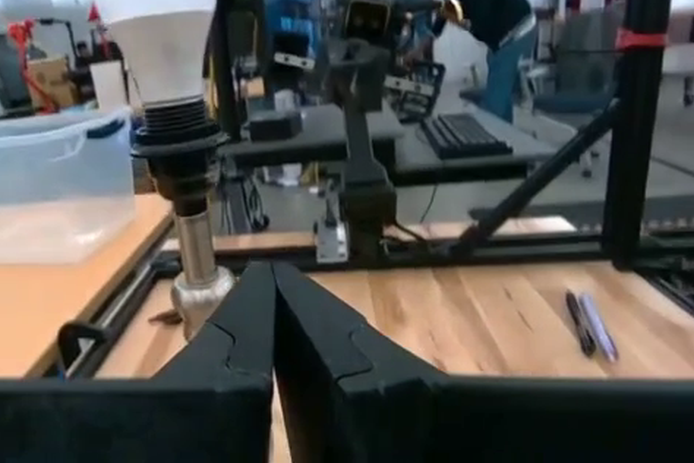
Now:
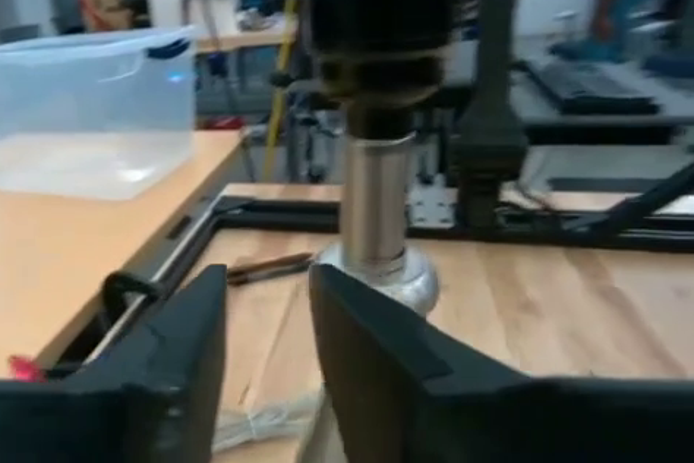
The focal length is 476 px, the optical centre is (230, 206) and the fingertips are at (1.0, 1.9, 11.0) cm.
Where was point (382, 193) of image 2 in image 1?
[199, 246]
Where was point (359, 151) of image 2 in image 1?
[182, 222]
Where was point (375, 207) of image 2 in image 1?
[196, 256]
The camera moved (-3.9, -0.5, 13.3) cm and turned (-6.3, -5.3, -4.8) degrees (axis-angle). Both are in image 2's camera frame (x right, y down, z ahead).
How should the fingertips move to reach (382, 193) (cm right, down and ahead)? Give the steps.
In image 1: (199, 246)
Lens distortion: small
Without the rotation = (199, 246) rotated by (6.3, 5.3, 4.8) degrees = (242, 193)
Disparity in x = 242 - 382 = -140 px
Pixels from centre = 242 - 230 = 12 px
Depth = (focal length · move right - pixels from centre · move ahead) / disparity = (476 · (-3.9) - 12 · 13.3) / (-140) = (-1856.4 - 159.6) / (-140) = -2016 / (-140) = 14.4 cm
Right of the camera = (x - centre x) · depth / focal length = (382 - 230) · 14.4 / 476 = 4.6 cm
Down from the camera = (y - centre y) · depth / focal length = (193 - 206) · 14.4 / 476 = -0.4 cm
Offset = (right, down, depth) - fingertips = (4.6, -0.4, 14.4) - (1.0, 1.9, 11.0) = (3.6, -2.3, 3.4) cm
Between the fingers? no
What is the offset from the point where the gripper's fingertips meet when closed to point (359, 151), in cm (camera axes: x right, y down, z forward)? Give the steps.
In image 1: (182, 222)
Lens distortion: small
Without the rotation = (182, 222) rotated by (6.3, 5.3, 4.8) degrees = (227, 167)
Disparity in x = 227 - 359 = -132 px
Pixels from centre = 227 - 230 = -3 px
Depth = (focal length · move right - pixels from centre · move ahead) / disparity = (476 · (-3.9) - (-3) · 13.3) / (-132) = (-1856.4 - (-39.9)) / (-132) = -1816.5 / (-132) = 13.8 cm
Right of the camera = (x - centre x) · depth / focal length = (359 - 230) · 13.8 / 476 = 3.7 cm
Down from the camera = (y - centre y) · depth / focal length = (151 - 206) · 13.8 / 476 = -1.6 cm
Offset = (right, down, depth) - fingertips = (3.7, -1.6, 13.8) - (1.0, 1.9, 11.0) = (2.7, -3.5, 2.8) cm
Between the fingers? no
